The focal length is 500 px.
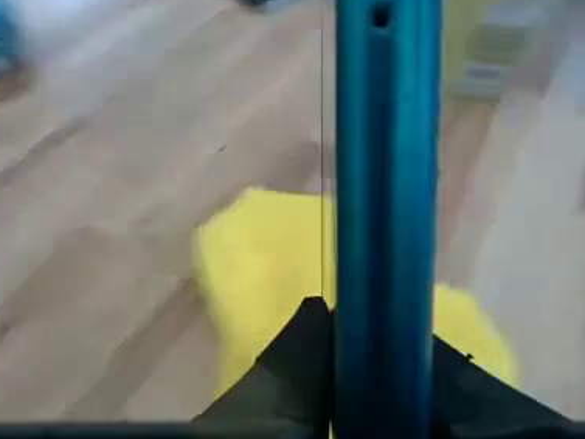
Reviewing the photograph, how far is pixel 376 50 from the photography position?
5.8cm

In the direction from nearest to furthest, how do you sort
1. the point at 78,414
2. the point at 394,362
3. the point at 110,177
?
the point at 394,362
the point at 78,414
the point at 110,177

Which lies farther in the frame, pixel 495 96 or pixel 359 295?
pixel 495 96

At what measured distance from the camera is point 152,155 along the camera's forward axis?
0.33 meters

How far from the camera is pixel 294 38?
42.8cm

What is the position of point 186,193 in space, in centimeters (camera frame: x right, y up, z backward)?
(-6.4, 1.6, -30.9)

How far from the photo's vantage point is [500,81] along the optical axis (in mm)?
416

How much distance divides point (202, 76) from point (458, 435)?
362mm

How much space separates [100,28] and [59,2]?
0.05 metres

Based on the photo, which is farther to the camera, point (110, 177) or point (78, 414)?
point (110, 177)

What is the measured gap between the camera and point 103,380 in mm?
232

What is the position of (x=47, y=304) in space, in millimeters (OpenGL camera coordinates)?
(-123, -43, -253)

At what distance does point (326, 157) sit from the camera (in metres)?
0.34

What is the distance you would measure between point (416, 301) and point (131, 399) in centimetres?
20.2

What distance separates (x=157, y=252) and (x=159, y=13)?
0.807 feet

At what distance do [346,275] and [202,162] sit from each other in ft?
0.90

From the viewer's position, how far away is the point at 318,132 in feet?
1.17

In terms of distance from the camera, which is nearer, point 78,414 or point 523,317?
point 78,414

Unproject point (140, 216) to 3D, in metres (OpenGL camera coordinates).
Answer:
(-0.088, 0.002, -0.295)

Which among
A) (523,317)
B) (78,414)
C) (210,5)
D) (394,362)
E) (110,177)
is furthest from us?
(210,5)

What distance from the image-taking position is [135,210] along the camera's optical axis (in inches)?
11.69

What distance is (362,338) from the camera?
0.205 ft

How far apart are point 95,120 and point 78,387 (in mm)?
185
